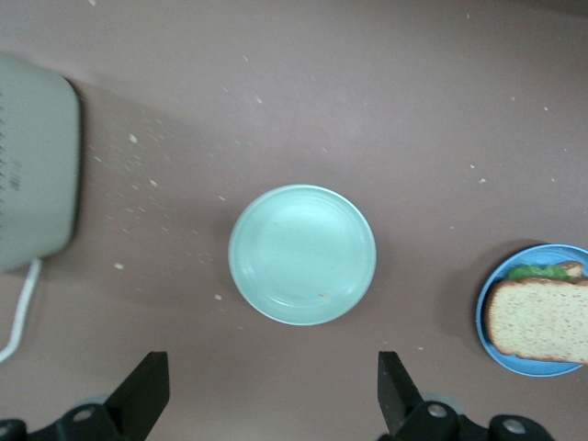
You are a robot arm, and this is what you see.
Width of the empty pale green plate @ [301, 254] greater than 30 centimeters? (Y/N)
N
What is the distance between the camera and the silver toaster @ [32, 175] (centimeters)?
39.8
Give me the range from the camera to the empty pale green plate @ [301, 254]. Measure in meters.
0.506
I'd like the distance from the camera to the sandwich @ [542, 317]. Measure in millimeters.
477
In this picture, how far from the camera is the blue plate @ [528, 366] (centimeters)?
52.2
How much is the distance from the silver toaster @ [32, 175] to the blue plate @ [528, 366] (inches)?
27.8
